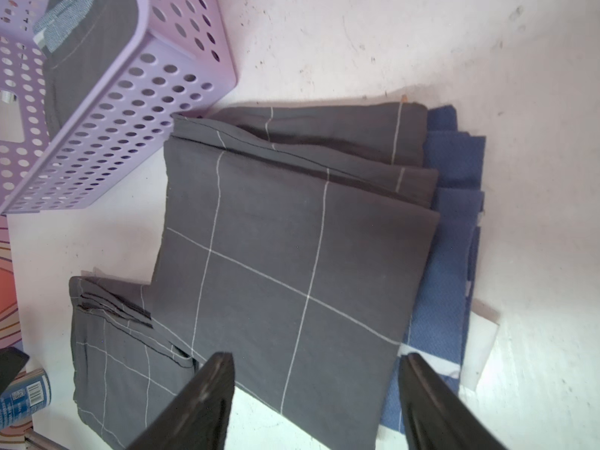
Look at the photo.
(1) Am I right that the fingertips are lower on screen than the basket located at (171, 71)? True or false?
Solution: True.
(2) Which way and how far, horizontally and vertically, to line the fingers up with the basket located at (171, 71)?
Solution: To point right at the basket, I need to shift 0.111 m left and 0.098 m up.
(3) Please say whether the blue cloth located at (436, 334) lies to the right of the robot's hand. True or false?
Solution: true
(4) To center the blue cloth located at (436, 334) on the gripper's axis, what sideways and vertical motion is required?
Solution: The alignment correction needed for the blue cloth located at (436, 334) in gripper coordinates is 0.065 m right and 0.031 m down.
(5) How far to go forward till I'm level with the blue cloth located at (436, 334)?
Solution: The forward offset of the blue cloth located at (436, 334) from the gripper's fingertips along the gripper's pointing direction is 0.042 m.
